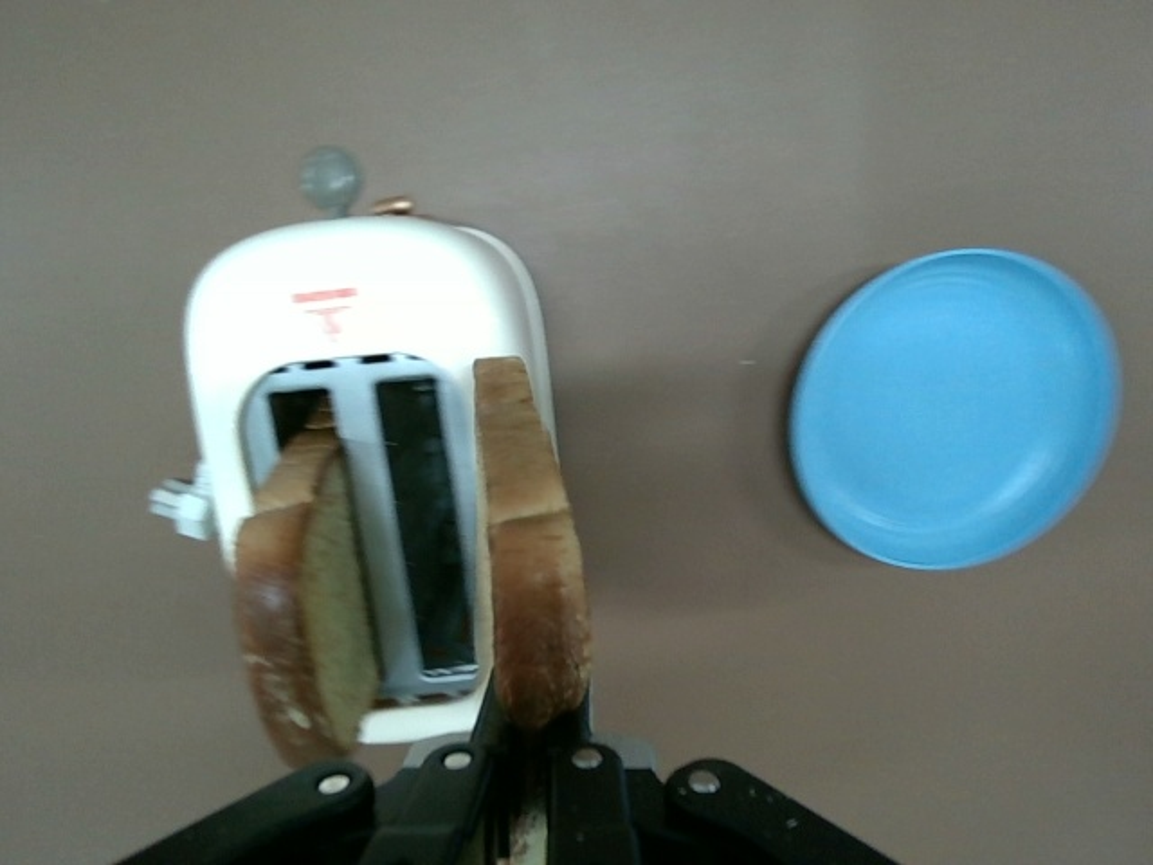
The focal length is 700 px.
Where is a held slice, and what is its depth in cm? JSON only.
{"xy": [532, 543], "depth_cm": 12.7}
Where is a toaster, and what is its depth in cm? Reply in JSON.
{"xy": [361, 307], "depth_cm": 25.6}
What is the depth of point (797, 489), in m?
0.45
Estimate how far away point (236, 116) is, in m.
0.39
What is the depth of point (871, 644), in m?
0.48
